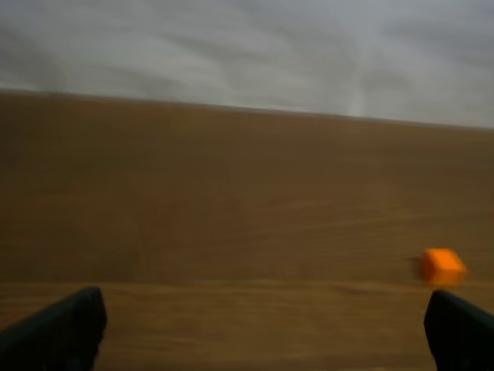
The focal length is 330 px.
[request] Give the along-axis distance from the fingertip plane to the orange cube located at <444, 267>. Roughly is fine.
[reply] 20 cm
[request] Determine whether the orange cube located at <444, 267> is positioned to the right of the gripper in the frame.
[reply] Yes
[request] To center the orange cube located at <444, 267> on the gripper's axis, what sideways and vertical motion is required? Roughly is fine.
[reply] 17 cm to the right, 14 cm down
